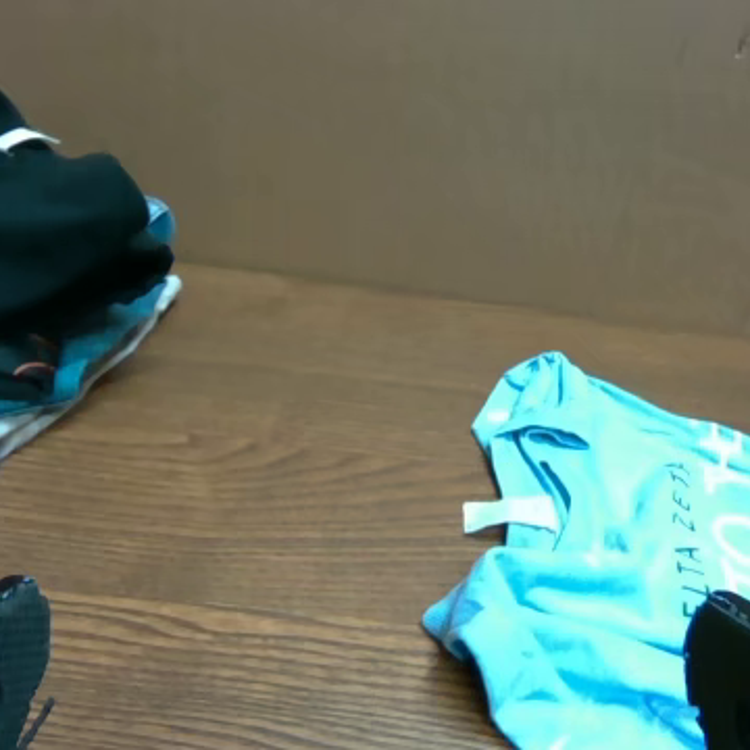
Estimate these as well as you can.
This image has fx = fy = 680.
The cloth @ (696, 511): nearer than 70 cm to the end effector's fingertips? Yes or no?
Yes
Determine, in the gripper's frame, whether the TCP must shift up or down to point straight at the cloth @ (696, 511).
Down
